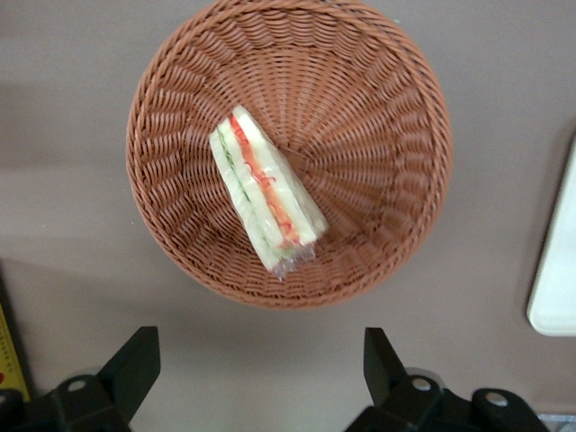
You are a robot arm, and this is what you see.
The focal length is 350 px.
Question: The sandwich is how far from the camera? Not visible? Then just say "missing".
Answer: 28.0 cm

